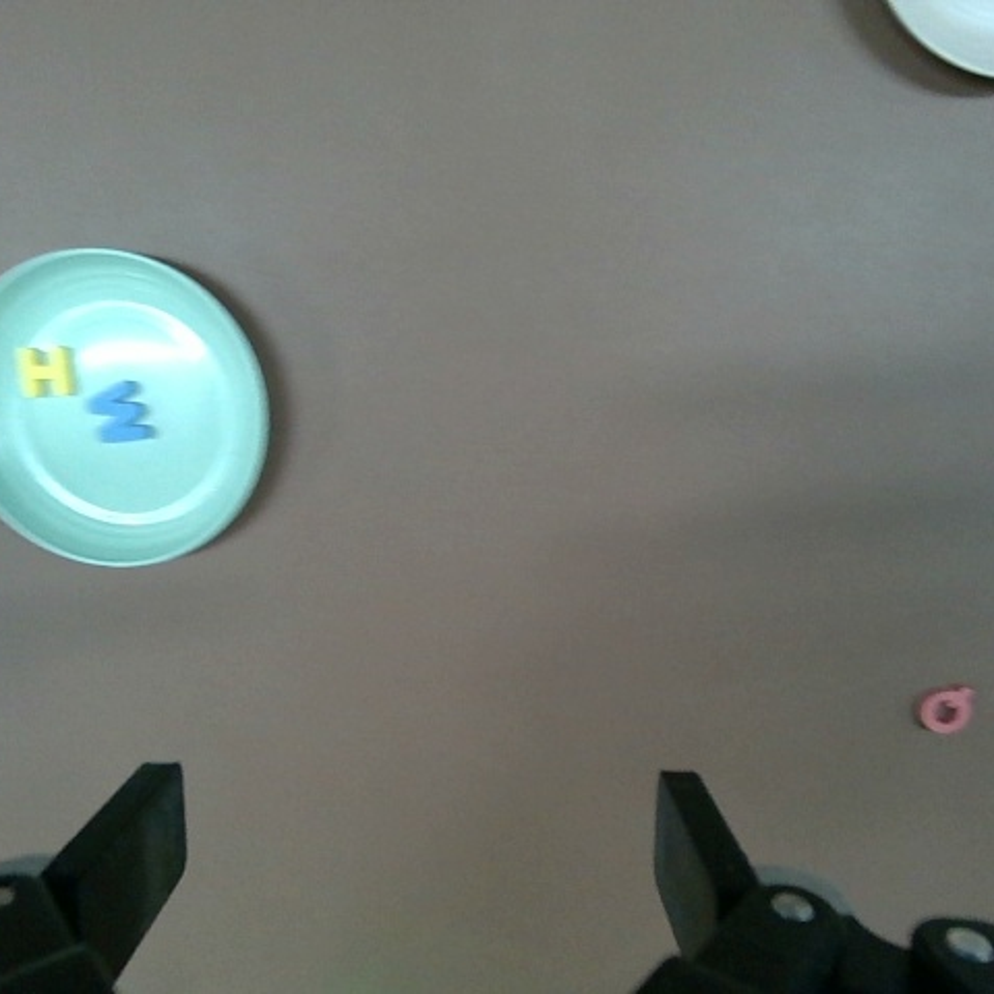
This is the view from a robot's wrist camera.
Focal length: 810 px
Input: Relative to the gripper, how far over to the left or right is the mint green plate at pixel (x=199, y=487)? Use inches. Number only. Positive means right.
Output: -6.7
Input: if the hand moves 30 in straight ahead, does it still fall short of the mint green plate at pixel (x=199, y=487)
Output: No
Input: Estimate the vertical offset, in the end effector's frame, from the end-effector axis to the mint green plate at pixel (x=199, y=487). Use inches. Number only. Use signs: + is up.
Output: 1.7
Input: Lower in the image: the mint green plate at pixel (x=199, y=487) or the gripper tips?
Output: The gripper tips
